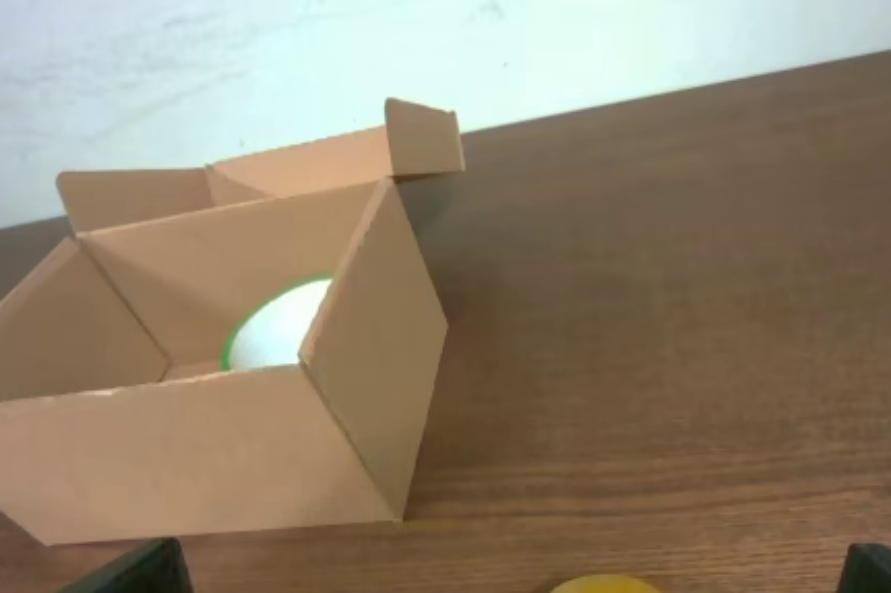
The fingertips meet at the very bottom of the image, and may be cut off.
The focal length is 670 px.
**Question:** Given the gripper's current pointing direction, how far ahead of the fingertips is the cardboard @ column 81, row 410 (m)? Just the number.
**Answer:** 0.146

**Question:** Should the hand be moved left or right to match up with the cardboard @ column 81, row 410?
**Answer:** left

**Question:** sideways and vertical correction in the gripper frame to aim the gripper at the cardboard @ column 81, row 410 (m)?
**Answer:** left by 0.169 and down by 0.064

